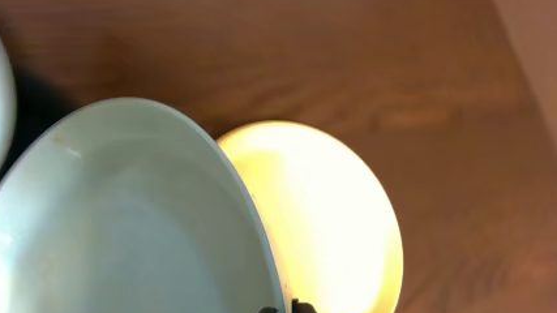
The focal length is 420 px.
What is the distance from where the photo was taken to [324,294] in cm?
31.8

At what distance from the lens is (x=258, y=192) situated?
0.326 m

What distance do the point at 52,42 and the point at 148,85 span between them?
0.070 metres

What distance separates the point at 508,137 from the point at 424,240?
20.4 cm

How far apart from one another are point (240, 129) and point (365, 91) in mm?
161

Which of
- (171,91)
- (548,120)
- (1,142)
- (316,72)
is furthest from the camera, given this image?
(548,120)

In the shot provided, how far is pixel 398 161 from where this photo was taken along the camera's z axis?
1.341 feet

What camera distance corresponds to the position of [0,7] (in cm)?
29.6

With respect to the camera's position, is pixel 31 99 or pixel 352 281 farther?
pixel 352 281

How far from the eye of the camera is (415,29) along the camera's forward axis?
49.7cm

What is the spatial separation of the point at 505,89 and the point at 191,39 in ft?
1.306

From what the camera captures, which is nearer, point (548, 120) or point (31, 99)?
point (31, 99)

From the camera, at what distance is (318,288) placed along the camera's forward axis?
1.043 feet

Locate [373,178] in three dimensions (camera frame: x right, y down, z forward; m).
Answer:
(0.082, 0.019, 0.366)

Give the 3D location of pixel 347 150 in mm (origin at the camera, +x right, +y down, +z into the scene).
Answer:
(59, -5, 364)

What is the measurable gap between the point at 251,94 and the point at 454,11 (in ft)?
1.099

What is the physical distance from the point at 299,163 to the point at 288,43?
0.403 ft

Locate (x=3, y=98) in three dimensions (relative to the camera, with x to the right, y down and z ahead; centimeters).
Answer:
(-16.6, -3.5, 25.4)

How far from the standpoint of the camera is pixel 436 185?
41.9cm

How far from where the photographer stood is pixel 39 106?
0.275m

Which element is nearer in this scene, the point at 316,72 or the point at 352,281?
the point at 352,281

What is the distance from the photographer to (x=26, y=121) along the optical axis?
10.54 inches

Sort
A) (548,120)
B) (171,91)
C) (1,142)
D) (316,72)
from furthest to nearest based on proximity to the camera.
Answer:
(548,120) > (316,72) > (171,91) > (1,142)
